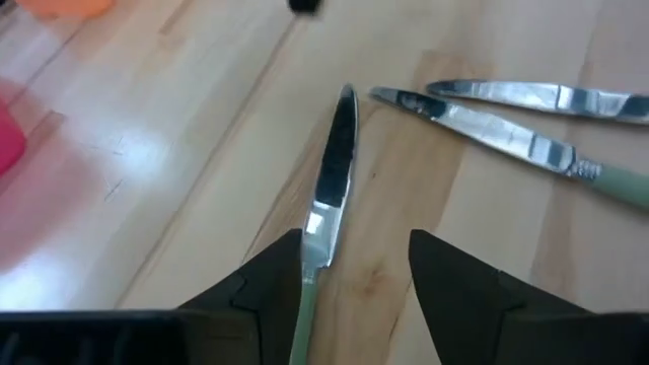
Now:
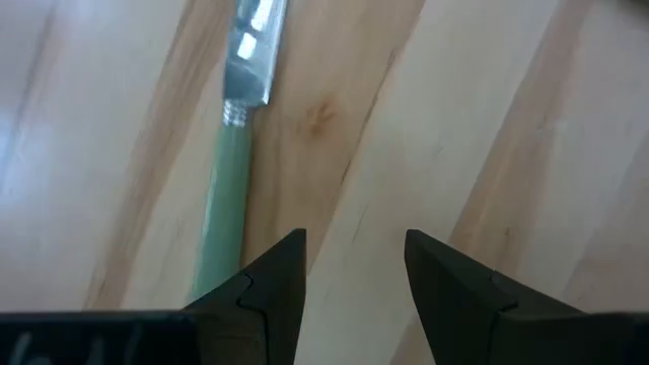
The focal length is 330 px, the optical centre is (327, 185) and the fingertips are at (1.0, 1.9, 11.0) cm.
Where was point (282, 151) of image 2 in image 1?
[340, 307]
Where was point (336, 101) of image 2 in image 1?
[385, 266]
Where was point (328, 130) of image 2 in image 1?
[378, 290]
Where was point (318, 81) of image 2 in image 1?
[371, 251]
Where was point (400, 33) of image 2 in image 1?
[435, 210]
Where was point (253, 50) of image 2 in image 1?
[319, 227]
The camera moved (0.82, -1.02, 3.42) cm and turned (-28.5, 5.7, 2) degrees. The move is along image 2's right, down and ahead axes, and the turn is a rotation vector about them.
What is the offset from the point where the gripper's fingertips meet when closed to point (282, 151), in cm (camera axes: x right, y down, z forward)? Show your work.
Same point in image 1: (340, 307)
Lens distortion: small
Without the rotation = (340, 307) rotated by (28.5, -5.7, -2) degrees = (308, 137)
Disparity in x = 308 - 282 = 26 px
Pixels from centre = 308 - 327 = -19 px
Depth = (focal length * move right - pixels from centre * move ahead) / disparity = (330 * 0.82 - (-19) * 3.42) / 26 = (270.6 - (-64.98)) / 26 = 335.58 / 26 = 12.9 cm
Right of the camera = (x - centre x) * depth / focal length = (282 - 327) * 12.9 / 330 = -1.8 cm
Down from the camera = (y - centre y) * depth / focal length = (151 - 185) * 12.9 / 330 = -1.3 cm
From the fingertips = (right, down, depth) - fingertips = (-1.8, -1.3, 12.9) - (1.0, 1.9, 11.0) = (-2.8, -3.2, 1.9) cm
Would closing now pinch that exact spot? no
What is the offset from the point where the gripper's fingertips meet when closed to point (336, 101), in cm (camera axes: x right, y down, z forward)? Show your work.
Same point in image 1: (385, 266)
Lens distortion: small
Without the rotation = (385, 266) rotated by (28.5, -5.7, -2) degrees = (351, 97)
Disparity in x = 351 - 336 = 15 px
Pixels from centre = 351 - 327 = 24 px
Depth = (focal length * move right - pixels from centre * move ahead) / disparity = (330 * 0.82 - 24 * 3.42) / 15 = (270.6 - 82.08) / 15 = 188.52 / 15 = 12.6 cm
Right of the camera = (x - centre x) * depth / focal length = (336 - 327) * 12.6 / 330 = 0.3 cm
Down from the camera = (y - centre y) * depth / focal length = (101 - 185) * 12.6 / 330 = -3.2 cm
From the fingertips = (right, down, depth) - fingertips = (0.3, -3.2, 12.6) - (1.0, 1.9, 11.0) = (-0.7, -5.1, 1.6) cm
Would closing now pinch that exact spot? no
